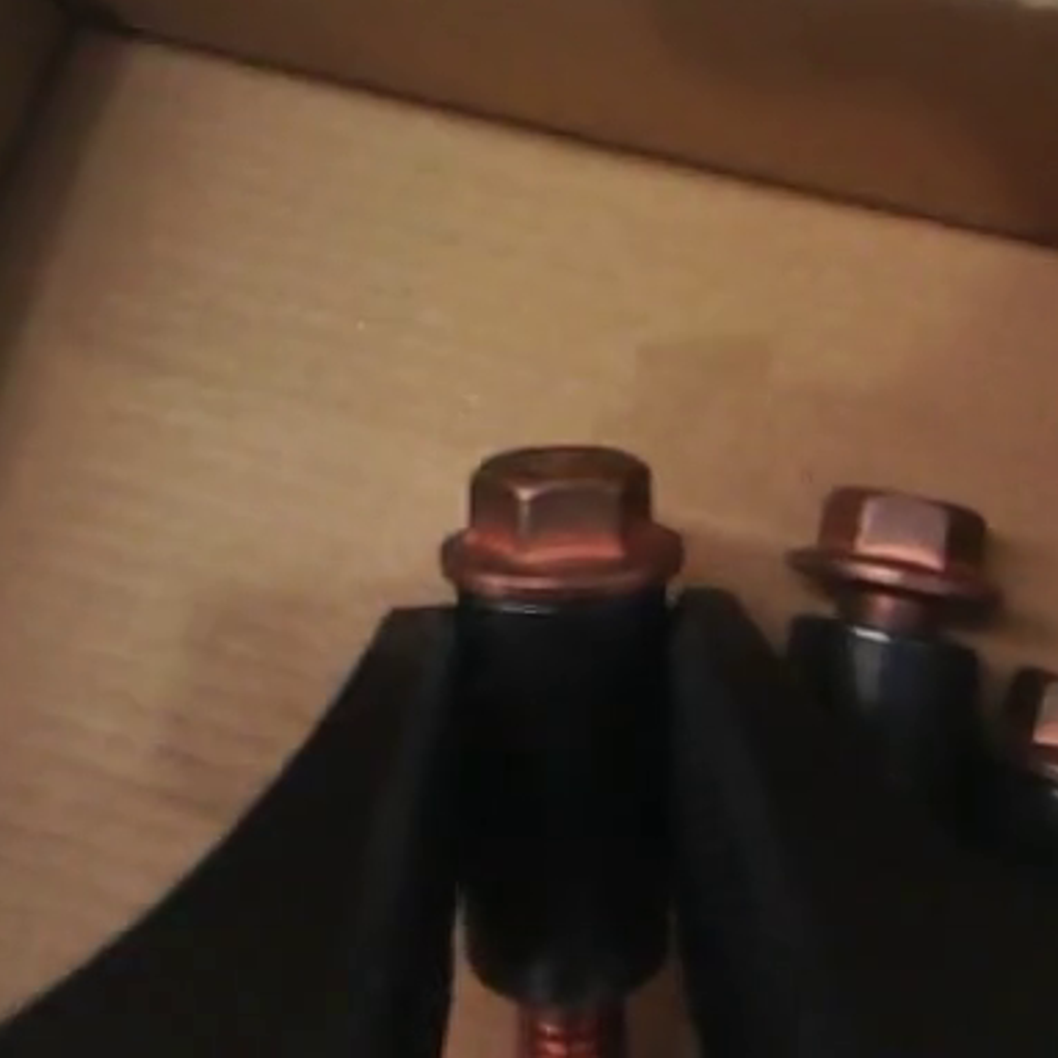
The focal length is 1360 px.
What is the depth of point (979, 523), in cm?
13.9
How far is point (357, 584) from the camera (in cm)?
15.4
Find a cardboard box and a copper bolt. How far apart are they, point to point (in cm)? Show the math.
Cardboard box: at (164, 180), depth ≈ 16.7 cm
Copper bolt: at (562, 526), depth ≈ 10.7 cm
Gap across the image ≈ 6.0 cm
Depth gap = 16.7 - 10.7 = 6.0 cm
Distance = sqrt(gap across the image^2 + depth gap^2) = sqrt(6.0^2 + 6.0^2) = 8.5 cm
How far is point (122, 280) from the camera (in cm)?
16.4
